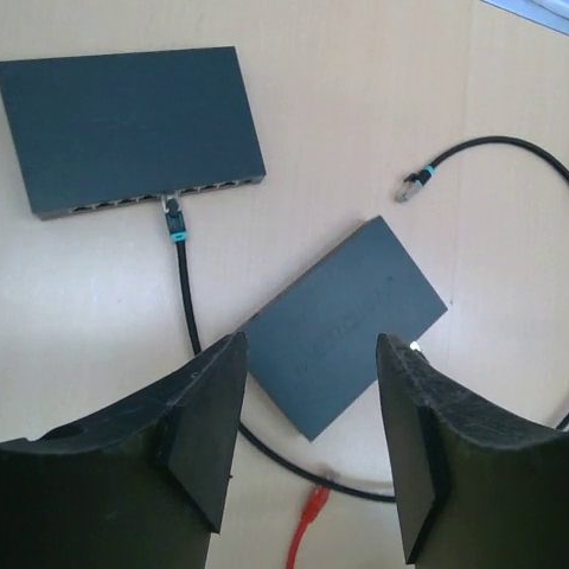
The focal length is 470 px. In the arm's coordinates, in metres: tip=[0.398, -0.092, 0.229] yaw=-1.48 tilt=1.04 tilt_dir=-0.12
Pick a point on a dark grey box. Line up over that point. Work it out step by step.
Dark grey box: pixel (119, 129)
Going straight down, the gripper lands at: (228, 343)
Gap right in the picture ≈ -0.080 m
Gap up in the picture ≈ 0.147 m
Picture right, in the arm's axes = (cos(yaw), sin(yaw)) = (cos(-1.48), sin(-1.48)) = (0.091, -0.996)
Picture up, in the arm's axes = (-sin(yaw), cos(yaw)) = (0.996, 0.091)
Move = gap right × picture right + gap up × picture up = -0.080 × (0.091, -0.996) + 0.147 × (0.996, 0.091) = (0.139, 0.093) m
Target = tip + move = (0.398, -0.092) + (0.139, 0.093) = (0.537, 0.001) m
Distance to move = √(0.139² + 0.093²) = 0.167 m
Lined up before moving (within 0.02 m)? 0.167 ≥ 0.02, so no
